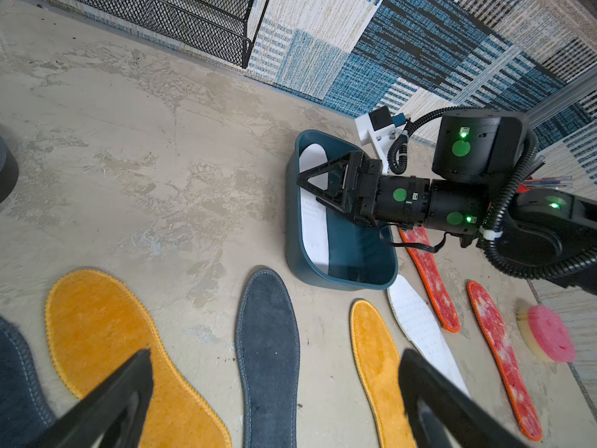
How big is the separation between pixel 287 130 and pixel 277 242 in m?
0.227

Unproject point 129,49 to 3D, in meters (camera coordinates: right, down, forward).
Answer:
(-0.284, -0.275, 0.390)

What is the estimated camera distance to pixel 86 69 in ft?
1.110

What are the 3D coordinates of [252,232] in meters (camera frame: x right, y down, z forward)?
(-0.069, 0.011, 0.359)

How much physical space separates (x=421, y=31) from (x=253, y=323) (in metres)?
0.597

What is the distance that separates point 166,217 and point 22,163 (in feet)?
0.534

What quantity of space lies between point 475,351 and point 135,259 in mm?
564

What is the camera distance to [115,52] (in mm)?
373

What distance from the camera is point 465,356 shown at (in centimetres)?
45.8

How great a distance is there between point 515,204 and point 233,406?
33.6cm

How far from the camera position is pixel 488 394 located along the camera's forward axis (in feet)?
1.466

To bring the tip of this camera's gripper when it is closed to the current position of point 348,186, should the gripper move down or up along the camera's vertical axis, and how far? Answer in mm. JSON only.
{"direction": "up", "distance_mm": 91}

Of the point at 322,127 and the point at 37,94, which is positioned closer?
the point at 37,94

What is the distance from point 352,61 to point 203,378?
23.37 inches

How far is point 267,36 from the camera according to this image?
1.524 feet

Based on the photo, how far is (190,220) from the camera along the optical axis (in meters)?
0.323

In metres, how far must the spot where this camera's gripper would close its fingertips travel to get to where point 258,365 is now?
0.222

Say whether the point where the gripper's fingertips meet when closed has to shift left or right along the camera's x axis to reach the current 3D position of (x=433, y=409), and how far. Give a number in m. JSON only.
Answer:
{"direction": "right", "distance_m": 0.046}

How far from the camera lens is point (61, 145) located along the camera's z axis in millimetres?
283

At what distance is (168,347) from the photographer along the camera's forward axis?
25.8 centimetres

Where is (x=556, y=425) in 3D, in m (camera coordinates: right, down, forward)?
(0.453, 0.333, 0.494)

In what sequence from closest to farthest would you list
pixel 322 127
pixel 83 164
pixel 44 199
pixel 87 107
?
pixel 44 199 → pixel 83 164 → pixel 87 107 → pixel 322 127

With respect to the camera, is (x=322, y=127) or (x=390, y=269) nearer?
(x=390, y=269)

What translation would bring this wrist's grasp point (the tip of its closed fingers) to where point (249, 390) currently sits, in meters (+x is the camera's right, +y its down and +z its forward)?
(-0.046, 0.123, 0.179)

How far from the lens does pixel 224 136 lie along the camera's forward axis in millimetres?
406

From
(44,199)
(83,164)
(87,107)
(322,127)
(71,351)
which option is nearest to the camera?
(71,351)

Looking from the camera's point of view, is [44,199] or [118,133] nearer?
[44,199]
